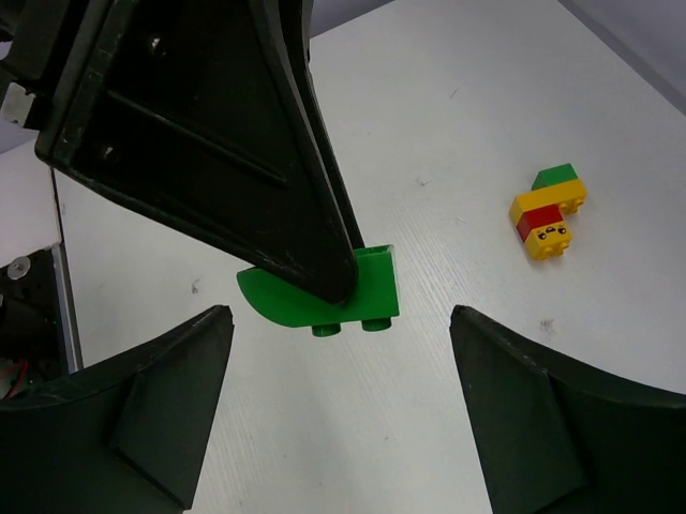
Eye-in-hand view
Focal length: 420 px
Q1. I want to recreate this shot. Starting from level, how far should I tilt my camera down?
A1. 65 degrees.

